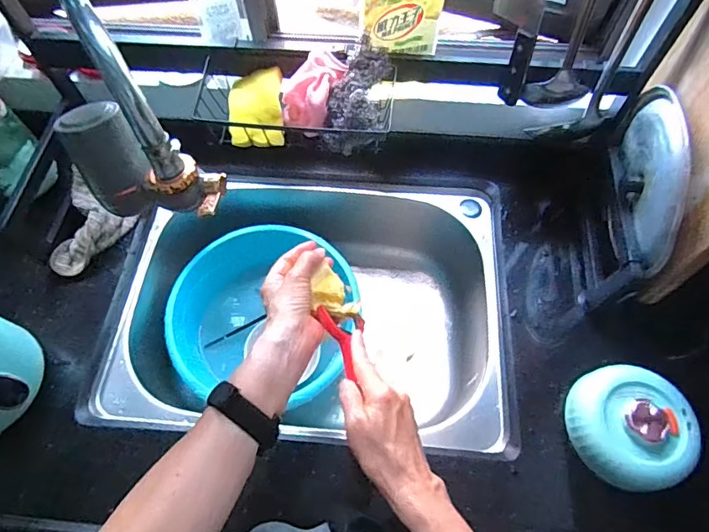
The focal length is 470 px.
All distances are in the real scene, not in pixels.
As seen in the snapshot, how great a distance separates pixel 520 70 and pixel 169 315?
2.071 ft

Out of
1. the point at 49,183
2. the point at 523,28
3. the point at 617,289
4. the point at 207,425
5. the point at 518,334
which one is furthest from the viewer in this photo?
the point at 49,183

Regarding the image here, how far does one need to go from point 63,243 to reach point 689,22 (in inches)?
33.76

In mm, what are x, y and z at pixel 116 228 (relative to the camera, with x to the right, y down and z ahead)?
(-366, -58, 711)

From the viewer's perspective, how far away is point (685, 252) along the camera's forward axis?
1.697 feet

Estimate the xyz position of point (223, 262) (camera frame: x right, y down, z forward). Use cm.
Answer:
(-22.9, -0.7, 81.5)

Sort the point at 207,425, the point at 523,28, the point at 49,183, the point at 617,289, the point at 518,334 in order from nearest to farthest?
the point at 207,425 → the point at 523,28 → the point at 617,289 → the point at 518,334 → the point at 49,183

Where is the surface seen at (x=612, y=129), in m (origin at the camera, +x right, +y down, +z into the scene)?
(0.359, -0.190, 0.649)

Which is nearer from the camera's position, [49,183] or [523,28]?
[523,28]

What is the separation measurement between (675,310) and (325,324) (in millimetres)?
606

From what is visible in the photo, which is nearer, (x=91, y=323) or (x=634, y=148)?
(x=634, y=148)

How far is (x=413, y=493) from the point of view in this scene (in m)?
0.38

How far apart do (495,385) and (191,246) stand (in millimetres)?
534

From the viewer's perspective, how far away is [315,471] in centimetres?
59.2

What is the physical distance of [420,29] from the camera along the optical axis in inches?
22.73

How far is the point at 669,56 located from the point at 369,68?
35.9 cm

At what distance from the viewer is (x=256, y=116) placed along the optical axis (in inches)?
23.77

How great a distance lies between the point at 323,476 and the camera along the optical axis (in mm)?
590

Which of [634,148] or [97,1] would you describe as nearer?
[634,148]

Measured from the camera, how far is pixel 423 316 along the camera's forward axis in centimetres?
88.2

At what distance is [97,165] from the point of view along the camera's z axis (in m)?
0.45

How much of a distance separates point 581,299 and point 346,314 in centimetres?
38.6

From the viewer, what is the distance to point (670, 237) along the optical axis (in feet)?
1.69
